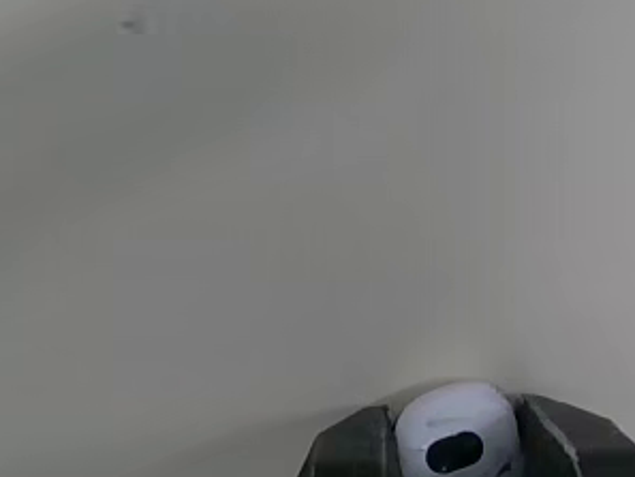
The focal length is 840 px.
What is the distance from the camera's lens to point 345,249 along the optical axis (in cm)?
9.6

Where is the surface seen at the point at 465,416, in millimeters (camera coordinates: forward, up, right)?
(93, -20, 17)

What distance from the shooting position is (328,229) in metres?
0.095

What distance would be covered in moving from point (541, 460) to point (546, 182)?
0.031 metres

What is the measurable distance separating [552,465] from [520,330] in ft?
0.068

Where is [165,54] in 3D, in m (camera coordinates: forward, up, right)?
(0.090, 0.019, -0.015)

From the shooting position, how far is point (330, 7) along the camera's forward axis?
0.288ft

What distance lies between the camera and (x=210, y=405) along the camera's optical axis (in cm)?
10.2

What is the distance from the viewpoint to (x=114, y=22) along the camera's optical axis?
0.090 metres

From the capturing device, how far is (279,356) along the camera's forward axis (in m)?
0.100

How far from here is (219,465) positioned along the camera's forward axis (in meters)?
0.104

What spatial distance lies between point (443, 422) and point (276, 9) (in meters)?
0.048

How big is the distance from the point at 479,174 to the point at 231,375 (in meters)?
0.038

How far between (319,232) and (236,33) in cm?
2.3

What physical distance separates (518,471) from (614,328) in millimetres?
21

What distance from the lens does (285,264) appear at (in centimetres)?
9.6

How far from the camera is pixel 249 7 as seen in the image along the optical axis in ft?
0.290

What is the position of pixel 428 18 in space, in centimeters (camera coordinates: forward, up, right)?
(8.8, 2.2, 1.2)
